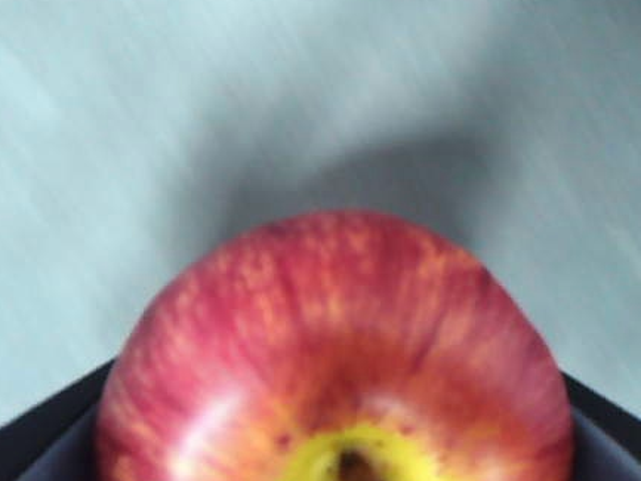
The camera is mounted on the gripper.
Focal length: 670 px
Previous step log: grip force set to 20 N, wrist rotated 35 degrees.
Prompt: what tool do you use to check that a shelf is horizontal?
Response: A spirit level

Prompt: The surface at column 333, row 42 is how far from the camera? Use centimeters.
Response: 14.0

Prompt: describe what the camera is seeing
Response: A close-up of a red and yellow apple at the bottom of the frame, with dark gripper parts on either side and a blurry, shadowed plain surface behind it.

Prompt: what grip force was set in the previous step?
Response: The grip force was set to 20 N.

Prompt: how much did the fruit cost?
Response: Can't tell the price from a photo.

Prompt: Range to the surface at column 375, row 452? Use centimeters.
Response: 8.6

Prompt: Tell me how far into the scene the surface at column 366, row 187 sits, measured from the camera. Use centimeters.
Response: 14.2

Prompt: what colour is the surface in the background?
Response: It's a pale blue-grey.

